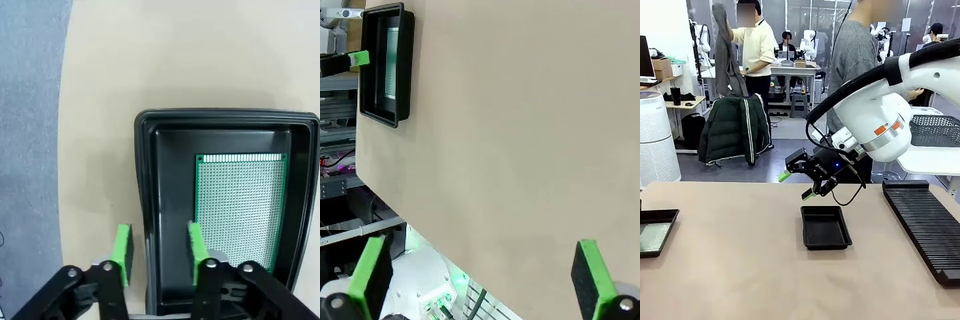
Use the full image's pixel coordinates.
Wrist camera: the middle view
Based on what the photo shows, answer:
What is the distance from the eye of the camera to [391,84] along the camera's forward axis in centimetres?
55.4

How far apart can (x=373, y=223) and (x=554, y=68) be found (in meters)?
2.003

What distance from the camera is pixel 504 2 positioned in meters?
0.360

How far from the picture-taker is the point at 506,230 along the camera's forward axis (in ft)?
1.354

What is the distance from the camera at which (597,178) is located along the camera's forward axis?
31.4cm

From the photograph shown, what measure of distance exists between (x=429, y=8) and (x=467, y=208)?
289 mm

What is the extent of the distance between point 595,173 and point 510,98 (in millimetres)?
126

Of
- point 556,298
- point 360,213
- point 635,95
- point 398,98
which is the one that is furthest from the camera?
point 360,213

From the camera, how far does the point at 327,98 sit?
2.018 metres

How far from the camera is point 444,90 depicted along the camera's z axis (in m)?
0.456

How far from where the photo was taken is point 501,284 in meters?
0.432

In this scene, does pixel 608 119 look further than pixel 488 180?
No

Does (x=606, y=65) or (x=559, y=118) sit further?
(x=559, y=118)

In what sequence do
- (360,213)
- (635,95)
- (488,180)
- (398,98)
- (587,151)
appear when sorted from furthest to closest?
(360,213) > (398,98) > (488,180) > (587,151) > (635,95)

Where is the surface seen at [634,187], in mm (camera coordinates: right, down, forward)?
(139, 25, 287)

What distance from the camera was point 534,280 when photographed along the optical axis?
0.389 m

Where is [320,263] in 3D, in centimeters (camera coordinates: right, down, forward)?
(-105.1, 69.3, 203.1)

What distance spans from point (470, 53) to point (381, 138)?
0.273m

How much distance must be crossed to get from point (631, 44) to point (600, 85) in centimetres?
4.9

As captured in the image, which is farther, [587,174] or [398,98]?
[398,98]

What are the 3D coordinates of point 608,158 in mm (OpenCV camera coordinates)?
(119, -1, 302)

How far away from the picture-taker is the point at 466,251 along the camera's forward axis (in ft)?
1.557

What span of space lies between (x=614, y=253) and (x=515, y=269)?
0.465 feet
